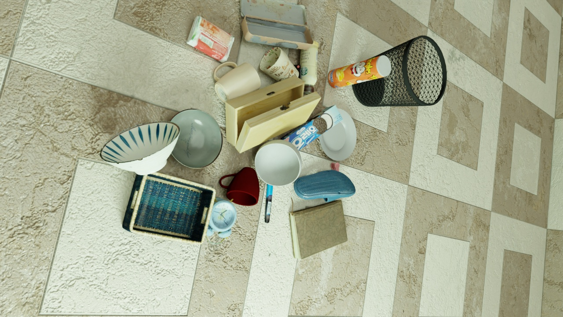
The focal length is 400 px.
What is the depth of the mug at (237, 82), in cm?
108.4
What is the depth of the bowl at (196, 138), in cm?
101.4
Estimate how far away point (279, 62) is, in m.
1.149
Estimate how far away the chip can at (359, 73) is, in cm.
126.8
